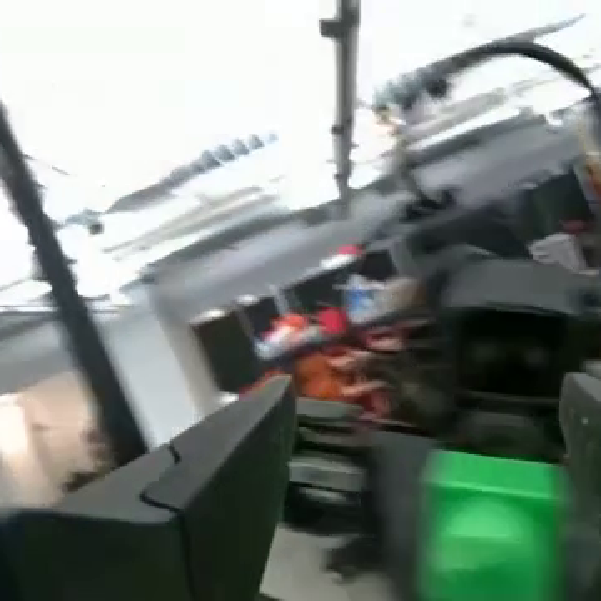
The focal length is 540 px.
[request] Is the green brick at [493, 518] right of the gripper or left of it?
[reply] right
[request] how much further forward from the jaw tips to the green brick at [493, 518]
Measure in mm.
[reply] 8
